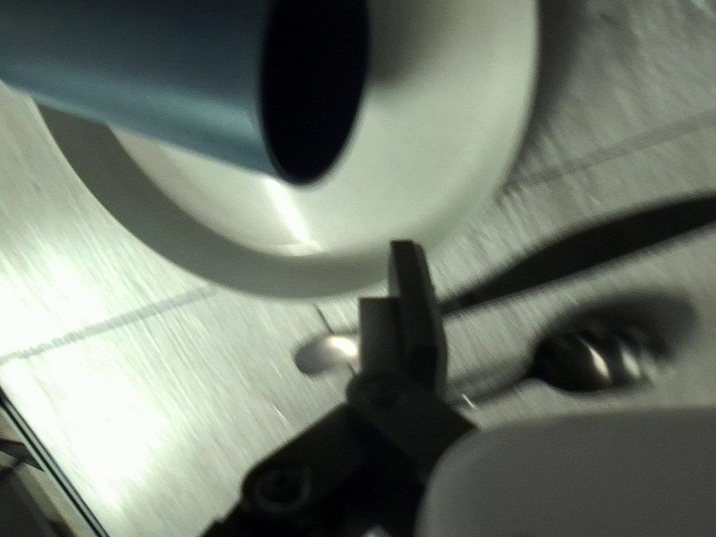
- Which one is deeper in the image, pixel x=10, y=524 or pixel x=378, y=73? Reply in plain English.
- As for pixel x=378, y=73 and pixel x=10, y=524, the farther away is pixel x=10, y=524.
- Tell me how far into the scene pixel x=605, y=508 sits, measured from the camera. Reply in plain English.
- The distance from the camera to pixel x=605, y=508 comes out to 7.3 cm.
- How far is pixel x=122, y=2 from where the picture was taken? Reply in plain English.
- The image puts pixel x=122, y=2 at a depth of 24.0 cm.
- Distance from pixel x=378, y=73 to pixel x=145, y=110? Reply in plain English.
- From pixel x=145, y=110 to pixel x=378, y=73 it is 9.8 cm.
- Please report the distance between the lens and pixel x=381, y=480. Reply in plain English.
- Seen from the camera, pixel x=381, y=480 lies at a depth of 10.7 cm.
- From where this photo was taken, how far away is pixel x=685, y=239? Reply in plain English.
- Seen from the camera, pixel x=685, y=239 lies at a depth of 27.6 cm.
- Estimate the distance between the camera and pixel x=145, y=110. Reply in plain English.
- The camera sees pixel x=145, y=110 at a depth of 25.4 cm.
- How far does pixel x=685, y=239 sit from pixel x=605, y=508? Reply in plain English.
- From pixel x=605, y=508 to pixel x=685, y=239 it is 23.4 cm.
